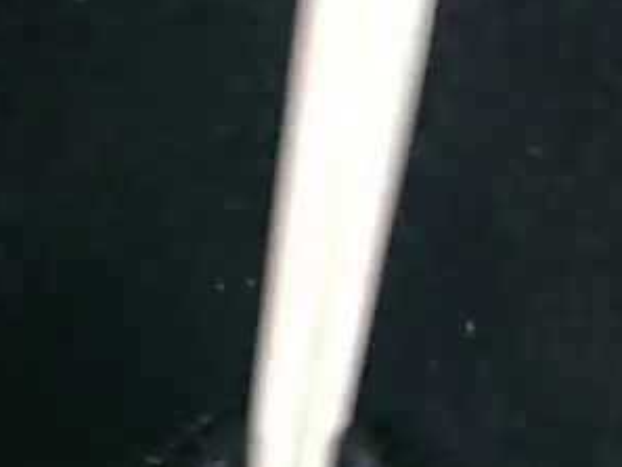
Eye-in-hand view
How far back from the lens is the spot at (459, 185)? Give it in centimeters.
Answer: about 10.5 cm
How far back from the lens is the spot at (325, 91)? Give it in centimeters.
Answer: about 10.1 cm
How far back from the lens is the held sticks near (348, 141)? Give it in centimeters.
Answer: about 10.3 cm
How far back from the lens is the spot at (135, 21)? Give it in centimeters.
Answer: about 10.0 cm
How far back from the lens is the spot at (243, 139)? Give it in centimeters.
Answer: about 10.4 cm
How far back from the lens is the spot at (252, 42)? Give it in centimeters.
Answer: about 10.0 cm
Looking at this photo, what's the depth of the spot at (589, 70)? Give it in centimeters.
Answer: about 10.1 cm
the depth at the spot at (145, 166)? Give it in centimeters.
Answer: about 10.5 cm
